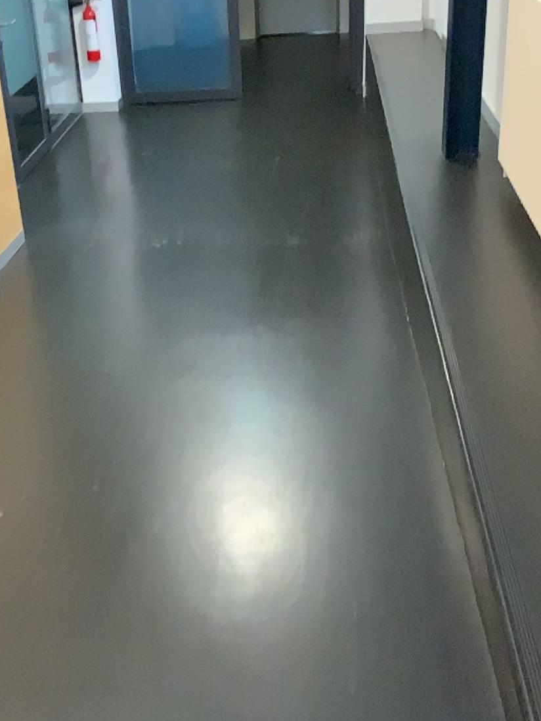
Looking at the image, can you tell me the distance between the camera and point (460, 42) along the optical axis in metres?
4.76

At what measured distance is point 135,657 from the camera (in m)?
2.32

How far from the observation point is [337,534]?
2.80 m

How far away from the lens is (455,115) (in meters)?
4.91

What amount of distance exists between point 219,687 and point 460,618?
593 millimetres

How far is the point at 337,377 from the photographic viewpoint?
379 centimetres

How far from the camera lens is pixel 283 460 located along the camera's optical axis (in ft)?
10.5

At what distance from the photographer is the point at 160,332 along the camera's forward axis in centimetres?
430

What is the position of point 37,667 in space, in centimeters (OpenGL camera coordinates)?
(-52, -69, -230)

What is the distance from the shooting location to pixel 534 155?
380 centimetres

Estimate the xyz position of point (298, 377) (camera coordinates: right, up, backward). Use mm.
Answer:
(99, -60, -3800)

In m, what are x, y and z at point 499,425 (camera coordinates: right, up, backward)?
(0.60, -0.17, -2.79)

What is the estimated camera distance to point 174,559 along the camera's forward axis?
107 inches
